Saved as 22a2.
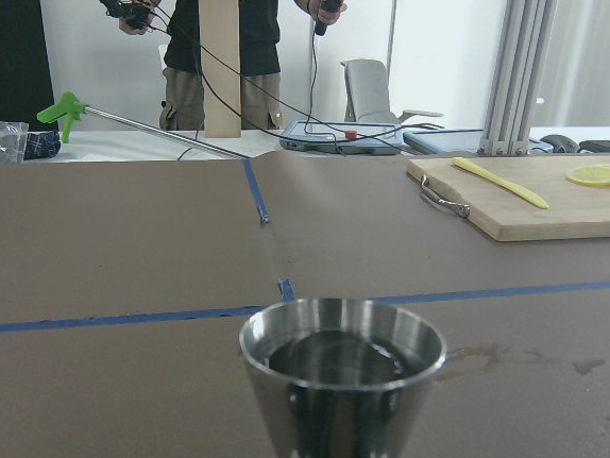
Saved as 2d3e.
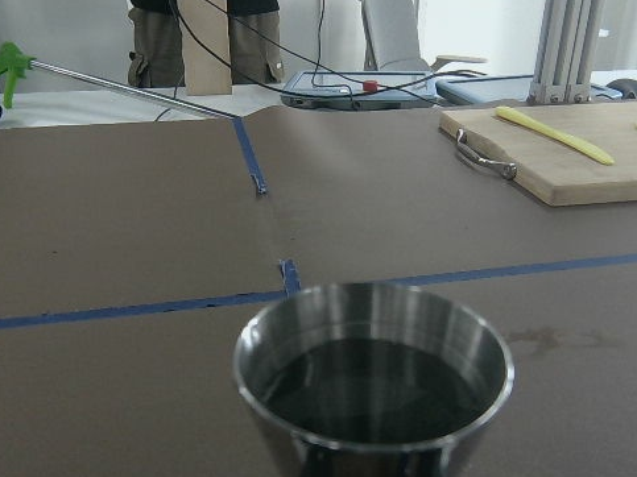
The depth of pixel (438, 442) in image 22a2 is 10 inches.
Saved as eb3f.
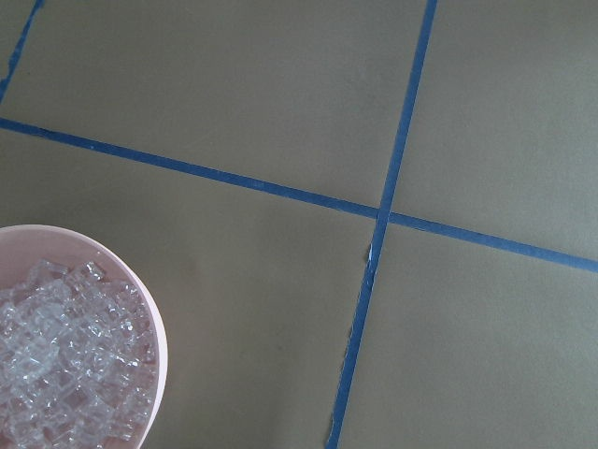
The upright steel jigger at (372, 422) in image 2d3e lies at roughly 5 inches from the camera.
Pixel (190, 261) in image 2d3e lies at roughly 15 inches from the camera.
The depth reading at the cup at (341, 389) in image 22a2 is 6 inches.
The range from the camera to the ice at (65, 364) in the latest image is 13 inches.
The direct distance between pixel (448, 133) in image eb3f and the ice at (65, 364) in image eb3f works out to 15 inches.
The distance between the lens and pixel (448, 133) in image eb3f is 16 inches.
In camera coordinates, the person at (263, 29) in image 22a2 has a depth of 63 inches.
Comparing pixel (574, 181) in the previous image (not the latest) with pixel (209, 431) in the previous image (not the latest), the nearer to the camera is pixel (209, 431) in the previous image (not the latest).
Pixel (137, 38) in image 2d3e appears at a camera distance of 64 inches.
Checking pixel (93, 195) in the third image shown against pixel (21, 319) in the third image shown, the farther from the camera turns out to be pixel (93, 195) in the third image shown.
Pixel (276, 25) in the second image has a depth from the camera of 65 inches.
